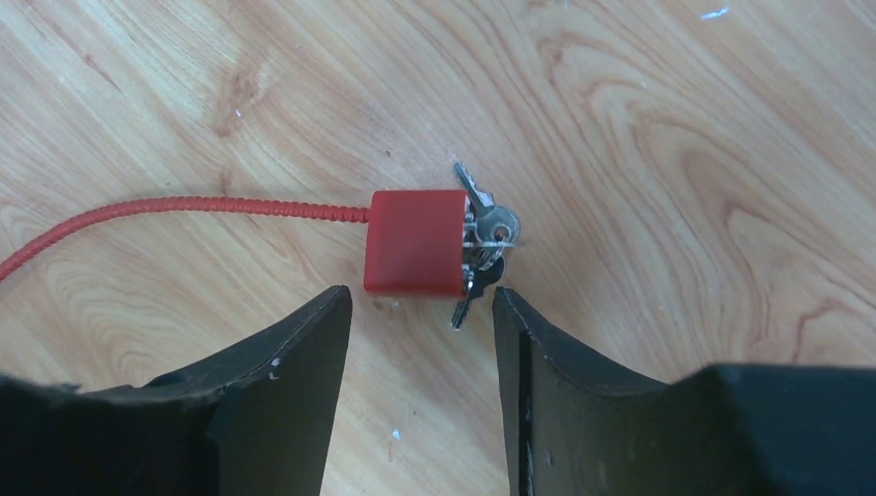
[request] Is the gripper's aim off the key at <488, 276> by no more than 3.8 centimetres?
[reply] Yes.
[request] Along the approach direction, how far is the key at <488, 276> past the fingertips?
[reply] Roughly 0.6 centimetres ahead of the tips.
